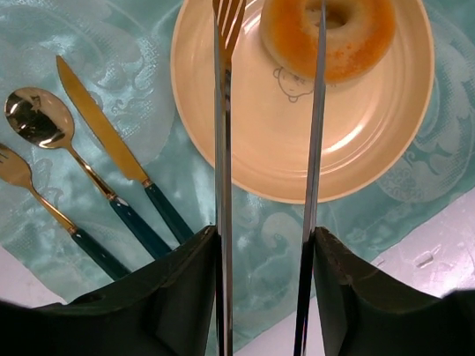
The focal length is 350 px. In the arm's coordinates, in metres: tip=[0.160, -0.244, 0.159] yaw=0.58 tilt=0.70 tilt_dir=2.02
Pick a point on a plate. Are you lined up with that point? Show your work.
Plate: at (374, 117)
Where the gripper would land, going straight down: (252, 183)
Offset right in the image ~ 0.104 m
Offset up in the image ~ 0.051 m
Image right, in the arm's axes = (cos(yaw), sin(yaw)) = (cos(0.58), sin(0.58)) = (0.836, 0.548)
Image up, in the arm's axes = (-sin(yaw), cos(yaw)) = (-0.548, 0.836)
Move = offset right * image right + offset up * image up = 0.104 * (0.836, 0.548) + 0.051 * (-0.548, 0.836) = (0.059, 0.100) m
Goal = tip + move = (0.160, -0.244) + (0.059, 0.100) = (0.219, -0.144) m
Length of the move = sqrt(0.059**2 + 0.100**2) = 0.116 m
Lined up (within 0.02 m)? 0.116 >= 0.02, so no
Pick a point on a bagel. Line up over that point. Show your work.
Bagel: at (359, 10)
Where the gripper would land, going straight down: (252, 183)
Offset right in the image ~ 0.078 m
Offset up in the image ~ 0.126 m
Image right, in the arm's axes = (cos(yaw), sin(yaw)) = (cos(0.58), sin(0.58)) = (0.836, 0.548)
Image up, in the arm's axes = (-sin(yaw), cos(yaw)) = (-0.548, 0.836)
Move = offset right * image right + offset up * image up = 0.078 * (0.836, 0.548) + 0.126 * (-0.548, 0.836) = (-0.004, 0.148) m
Goal = tip + move = (0.160, -0.244) + (-0.004, 0.148) = (0.156, -0.096) m
Length of the move = sqrt((-0.004)**2 + 0.148**2) = 0.148 m
Already lined up (within 0.02 m)? 0.148 >= 0.02, so no
